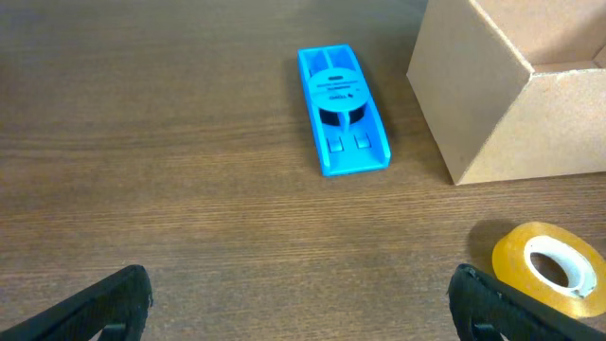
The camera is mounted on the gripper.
What 3D move, in the hand's own frame, puts the fingertips on the box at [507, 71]?
Right by 0.112 m; up by 0.048 m; forward by 0.102 m.
